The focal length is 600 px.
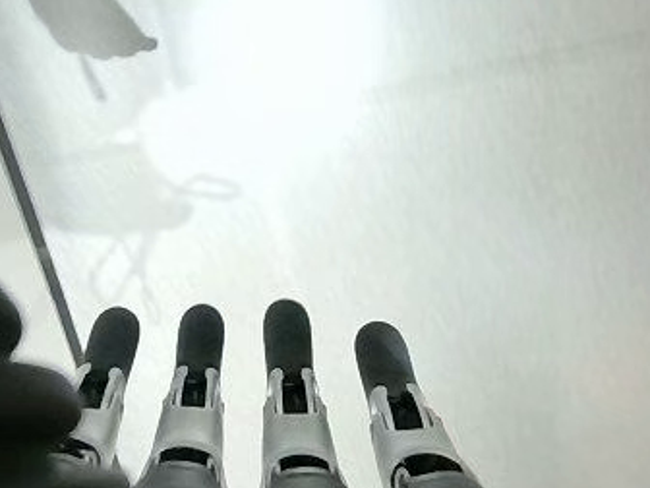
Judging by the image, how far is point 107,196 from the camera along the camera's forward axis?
57.5 centimetres

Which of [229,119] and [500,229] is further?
[500,229]

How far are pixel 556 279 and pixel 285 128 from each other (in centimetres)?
34.8

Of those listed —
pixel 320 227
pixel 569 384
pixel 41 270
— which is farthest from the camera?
pixel 569 384

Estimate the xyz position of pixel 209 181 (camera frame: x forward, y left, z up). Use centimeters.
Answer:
(59.8, 11.6, 6.4)

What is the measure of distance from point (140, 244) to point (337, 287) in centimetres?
22.0

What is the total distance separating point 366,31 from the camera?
57.5 centimetres

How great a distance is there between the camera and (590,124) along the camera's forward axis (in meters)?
0.662

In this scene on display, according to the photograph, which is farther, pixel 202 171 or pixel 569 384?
pixel 569 384

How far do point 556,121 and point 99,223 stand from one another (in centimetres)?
46.6

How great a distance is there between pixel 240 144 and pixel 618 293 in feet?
1.488

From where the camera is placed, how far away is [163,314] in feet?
2.074

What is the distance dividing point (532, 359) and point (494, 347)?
0.163 ft

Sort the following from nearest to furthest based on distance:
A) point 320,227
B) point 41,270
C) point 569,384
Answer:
point 41,270
point 320,227
point 569,384

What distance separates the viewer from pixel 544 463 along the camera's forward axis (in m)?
0.828

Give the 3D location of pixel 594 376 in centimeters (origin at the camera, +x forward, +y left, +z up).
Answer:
(79.2, -30.2, -15.0)

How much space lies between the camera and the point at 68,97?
21.02 inches

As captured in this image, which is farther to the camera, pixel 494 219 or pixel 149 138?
pixel 494 219

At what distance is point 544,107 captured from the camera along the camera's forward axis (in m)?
0.644

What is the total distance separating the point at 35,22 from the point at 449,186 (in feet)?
1.429

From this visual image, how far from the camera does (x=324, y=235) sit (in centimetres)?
64.9

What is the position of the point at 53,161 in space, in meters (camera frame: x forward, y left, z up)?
(0.549, 0.262, 0.079)

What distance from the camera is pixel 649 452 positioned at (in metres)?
0.852
